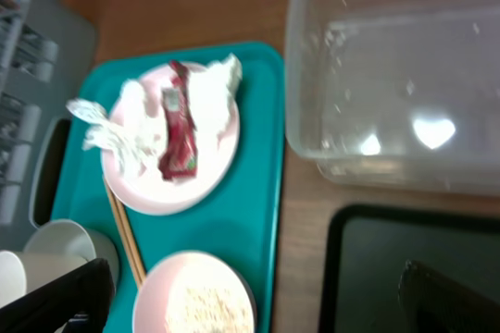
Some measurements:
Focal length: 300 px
Check: the plate at (x=156, y=197) lies to the left of the end effector? True or false?
True.
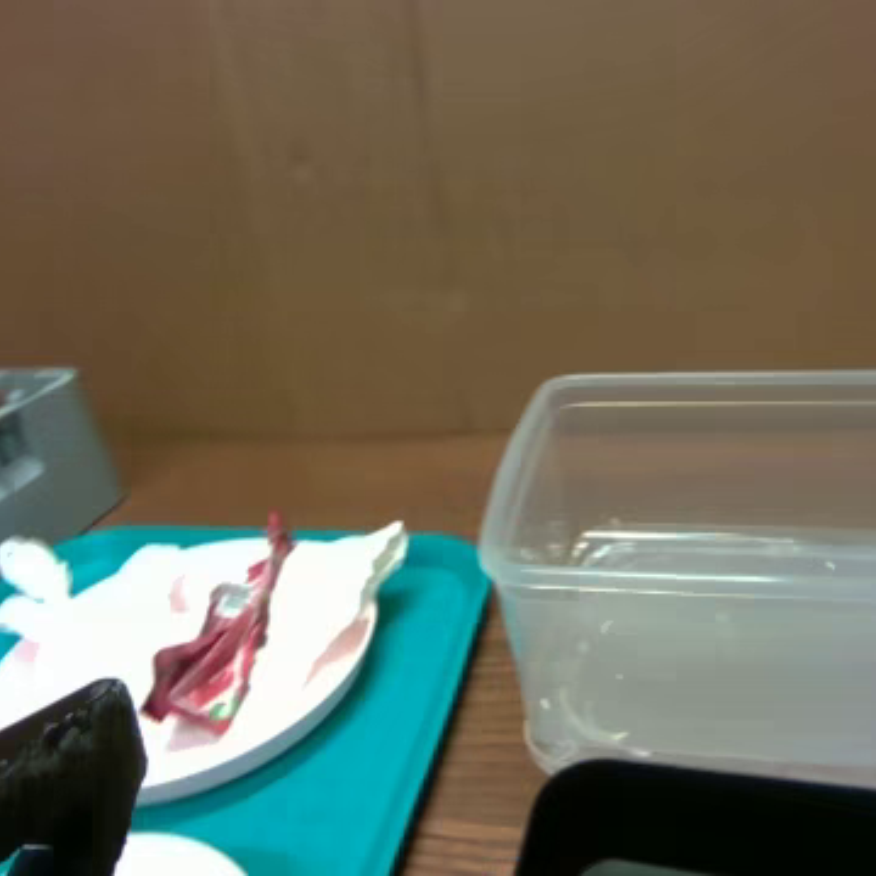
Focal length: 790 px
Check: the plate at (x=198, y=757) lies to the left of the end effector? True or false?
True.
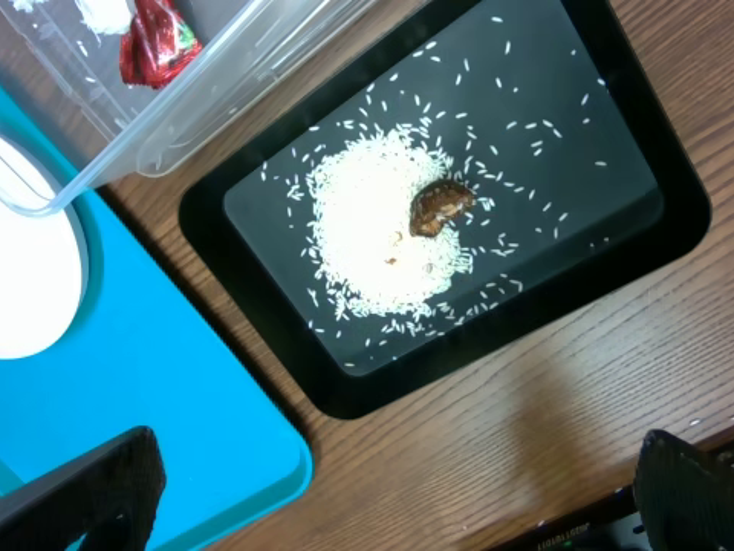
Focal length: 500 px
Check: the black tray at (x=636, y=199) lies to the left of the end effector? True or false?
False.
